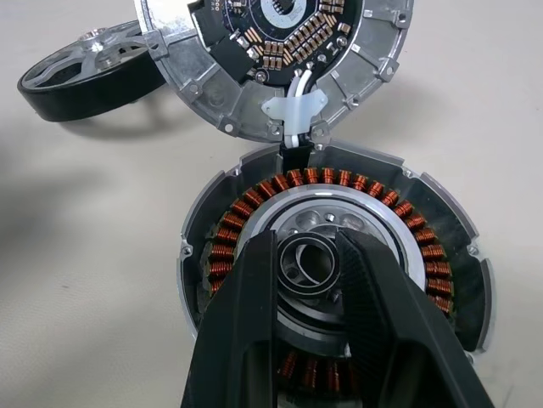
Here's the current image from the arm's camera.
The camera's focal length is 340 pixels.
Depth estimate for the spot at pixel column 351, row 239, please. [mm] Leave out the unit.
89
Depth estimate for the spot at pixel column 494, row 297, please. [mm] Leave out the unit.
93
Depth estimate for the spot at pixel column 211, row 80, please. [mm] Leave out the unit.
111
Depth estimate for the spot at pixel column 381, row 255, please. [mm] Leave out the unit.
77
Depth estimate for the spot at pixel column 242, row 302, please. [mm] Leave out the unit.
65
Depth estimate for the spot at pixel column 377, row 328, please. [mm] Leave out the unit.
62
